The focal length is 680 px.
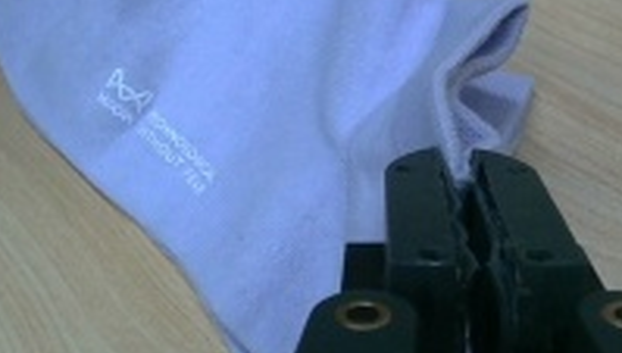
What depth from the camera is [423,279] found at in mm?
77

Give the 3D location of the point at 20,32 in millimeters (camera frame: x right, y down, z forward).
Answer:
(-81, -41, 202)

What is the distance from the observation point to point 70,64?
195 mm

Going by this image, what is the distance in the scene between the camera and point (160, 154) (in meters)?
0.180

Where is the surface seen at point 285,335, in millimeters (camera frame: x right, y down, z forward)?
(-5, 32, 139)

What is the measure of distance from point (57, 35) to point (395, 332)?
16.1 centimetres

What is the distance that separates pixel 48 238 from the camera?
18.1 centimetres

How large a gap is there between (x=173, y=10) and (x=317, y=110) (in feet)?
0.182

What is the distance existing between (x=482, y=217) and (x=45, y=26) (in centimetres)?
15.4

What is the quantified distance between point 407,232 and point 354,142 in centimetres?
6.7

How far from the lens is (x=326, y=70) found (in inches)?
6.54

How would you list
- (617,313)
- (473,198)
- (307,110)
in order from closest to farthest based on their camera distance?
1. (617,313)
2. (473,198)
3. (307,110)

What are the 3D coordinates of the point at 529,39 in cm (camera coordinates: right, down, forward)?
(5.8, -3.6, 17.2)

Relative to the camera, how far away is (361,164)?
14.3cm

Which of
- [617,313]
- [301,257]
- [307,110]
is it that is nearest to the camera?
[617,313]

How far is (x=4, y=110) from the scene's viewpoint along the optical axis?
0.206m

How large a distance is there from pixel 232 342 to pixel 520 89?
89 millimetres

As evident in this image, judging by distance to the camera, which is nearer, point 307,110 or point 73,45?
point 307,110

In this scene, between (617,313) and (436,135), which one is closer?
(617,313)

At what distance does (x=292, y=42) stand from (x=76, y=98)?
6.1cm

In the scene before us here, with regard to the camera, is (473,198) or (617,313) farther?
(473,198)

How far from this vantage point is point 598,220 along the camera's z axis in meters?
0.146

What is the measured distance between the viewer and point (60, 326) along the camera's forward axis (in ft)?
0.552
